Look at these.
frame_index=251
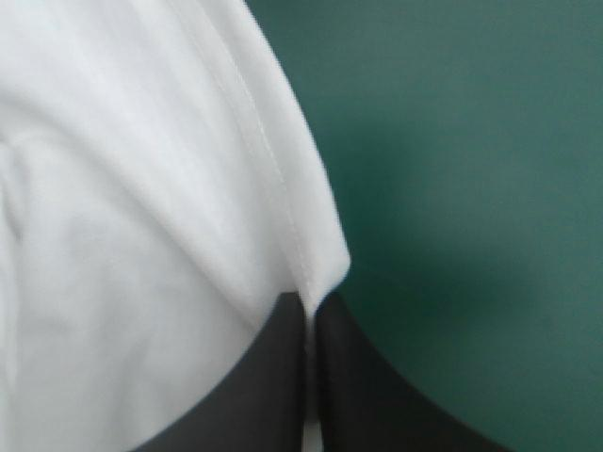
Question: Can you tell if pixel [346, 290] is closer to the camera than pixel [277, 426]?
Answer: Nope

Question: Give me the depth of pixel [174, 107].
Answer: About 5.2 inches

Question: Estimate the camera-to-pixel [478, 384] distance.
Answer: About 5.4 inches

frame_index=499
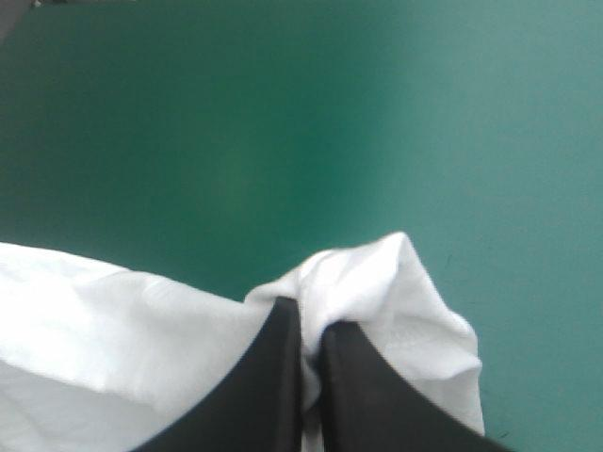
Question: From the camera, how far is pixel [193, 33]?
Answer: About 27.7 inches

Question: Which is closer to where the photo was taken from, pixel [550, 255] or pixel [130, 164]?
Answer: Pixel [550, 255]

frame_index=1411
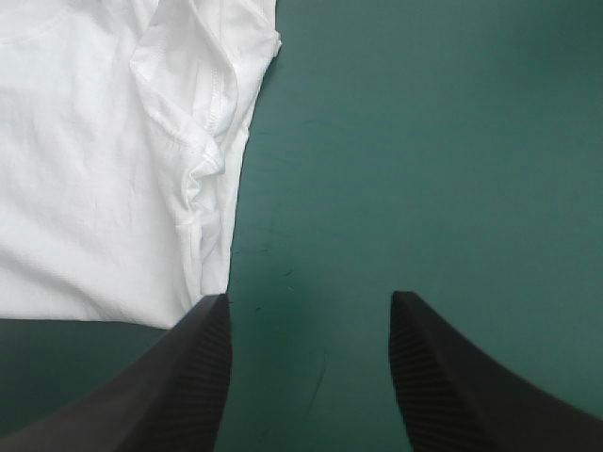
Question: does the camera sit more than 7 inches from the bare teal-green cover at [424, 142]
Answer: Yep

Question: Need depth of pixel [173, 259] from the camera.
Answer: About 12.4 inches

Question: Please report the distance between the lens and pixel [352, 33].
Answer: About 14.1 inches

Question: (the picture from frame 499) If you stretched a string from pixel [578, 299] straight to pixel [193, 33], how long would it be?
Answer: About 23.7 inches

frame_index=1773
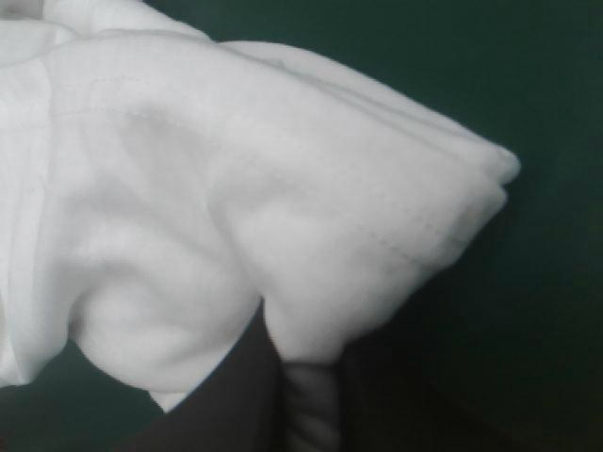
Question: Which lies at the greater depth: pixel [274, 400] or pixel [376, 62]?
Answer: Pixel [376, 62]

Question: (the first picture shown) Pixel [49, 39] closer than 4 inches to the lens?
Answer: Nope

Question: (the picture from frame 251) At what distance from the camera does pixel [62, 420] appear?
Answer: About 6.0 inches

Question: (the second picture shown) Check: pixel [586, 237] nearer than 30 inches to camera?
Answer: Yep

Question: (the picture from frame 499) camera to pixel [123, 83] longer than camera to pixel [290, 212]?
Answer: Yep

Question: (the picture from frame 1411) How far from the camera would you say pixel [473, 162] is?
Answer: About 13.8 inches

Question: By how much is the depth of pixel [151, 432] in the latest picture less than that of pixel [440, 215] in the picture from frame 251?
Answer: 2.6 inches

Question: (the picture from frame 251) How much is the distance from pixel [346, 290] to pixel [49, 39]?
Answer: About 4.5 inches

